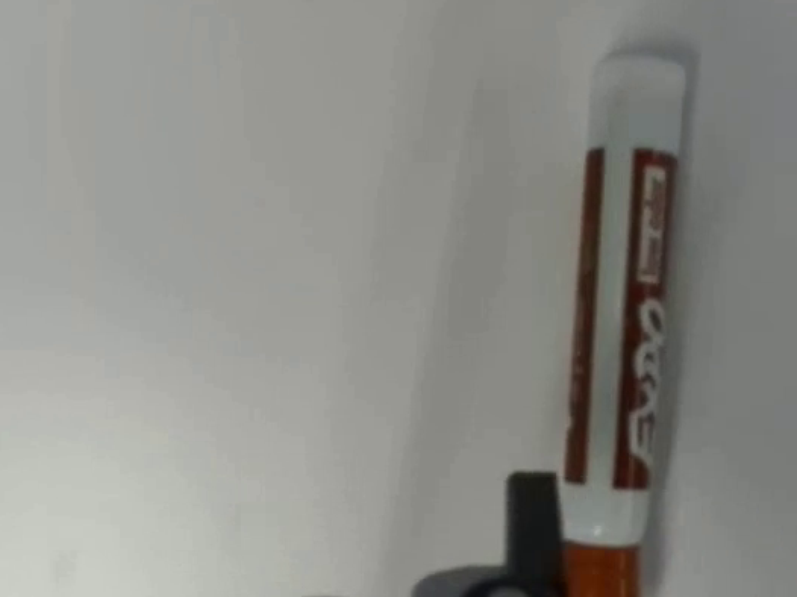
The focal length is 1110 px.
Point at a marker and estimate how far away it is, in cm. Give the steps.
Pixel: (635, 81)
Opposite edges: (571, 357), (662, 364)
Size in pixels = sqrt((662 - 571)**2 + (364 - 357)**2) = 91 px
True size ~ 1.8 cm
Depth = focal length * true size / size in pixels = 1110 * 1.8 / 91 = 22.0 cm
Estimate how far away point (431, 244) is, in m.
0.23
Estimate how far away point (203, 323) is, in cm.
23.0
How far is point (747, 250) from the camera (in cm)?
23.2
